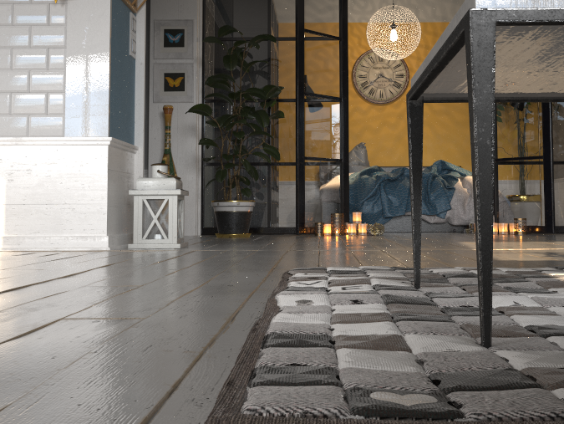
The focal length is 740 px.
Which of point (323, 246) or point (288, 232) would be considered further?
point (288, 232)

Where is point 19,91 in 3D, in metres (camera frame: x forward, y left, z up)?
(3.95, 1.39, 0.64)

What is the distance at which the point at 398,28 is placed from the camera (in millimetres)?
8418

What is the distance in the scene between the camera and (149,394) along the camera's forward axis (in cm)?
80

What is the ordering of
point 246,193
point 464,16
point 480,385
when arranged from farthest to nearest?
1. point 246,193
2. point 464,16
3. point 480,385

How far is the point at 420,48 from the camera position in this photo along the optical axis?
9267mm

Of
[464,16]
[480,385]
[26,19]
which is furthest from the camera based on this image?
[26,19]

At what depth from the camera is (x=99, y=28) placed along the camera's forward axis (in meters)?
3.93

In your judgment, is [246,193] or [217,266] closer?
[217,266]

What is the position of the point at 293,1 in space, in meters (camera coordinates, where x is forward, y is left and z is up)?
(6.69, -0.11, 1.94)

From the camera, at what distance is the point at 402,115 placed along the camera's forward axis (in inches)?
365

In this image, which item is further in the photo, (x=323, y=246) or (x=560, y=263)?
(x=323, y=246)

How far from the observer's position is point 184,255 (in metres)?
3.47

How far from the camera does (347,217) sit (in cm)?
663

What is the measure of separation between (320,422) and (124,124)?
12.5 feet

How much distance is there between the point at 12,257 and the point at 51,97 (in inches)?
40.2

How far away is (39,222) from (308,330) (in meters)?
3.16

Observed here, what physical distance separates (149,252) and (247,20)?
3606 millimetres

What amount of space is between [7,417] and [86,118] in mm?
3357

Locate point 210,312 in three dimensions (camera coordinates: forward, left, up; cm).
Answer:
(145, 14, -19)

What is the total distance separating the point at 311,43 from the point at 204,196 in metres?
1.67

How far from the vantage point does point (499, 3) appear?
3.21 feet

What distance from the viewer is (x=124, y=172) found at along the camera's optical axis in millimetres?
4275
